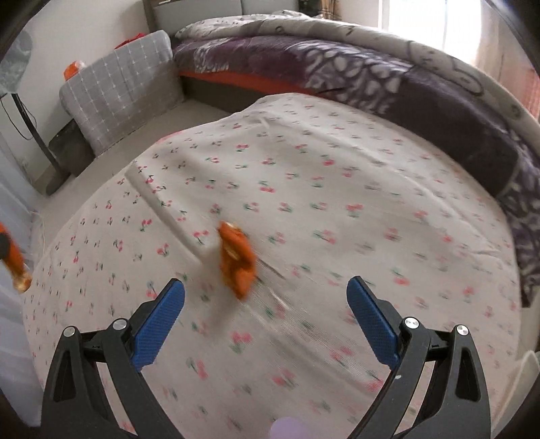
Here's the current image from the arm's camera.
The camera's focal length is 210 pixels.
> In this picture, how far from the camera is point x=199, y=350? Reply in plain English.
Point x=199, y=350 appears at a camera distance of 13 cm.
> Work out whether the purple patterned quilt at x=371, y=74 or the cloth at x=321, y=188 is the more distant one. Reply in plain English.
Comparing how far the purple patterned quilt at x=371, y=74 and the cloth at x=321, y=188 are from the camera, the farther is the purple patterned quilt.
> Compare the depth of point x=197, y=324 and point x=129, y=152. Which is farther? Reply in plain English.
Out of point x=197, y=324 and point x=129, y=152, the one further from the camera is point x=129, y=152.
> Let me know whether point x=89, y=236 is farther from the camera than 10 cm.
yes
> So which is further, point x=378, y=196 or point x=389, y=120? Reply in plain English.
In this photo, of point x=378, y=196 and point x=389, y=120, the more distant one is point x=389, y=120.
> Quick one: depth of point x=258, y=378? Reply in plain English.
Measured from the camera, point x=258, y=378 is 12 cm away.
> distance from point x=378, y=196 to the cloth at x=321, y=188? Reply in plain English.
The actual distance between point x=378, y=196 and the cloth at x=321, y=188 is close to 6 cm.
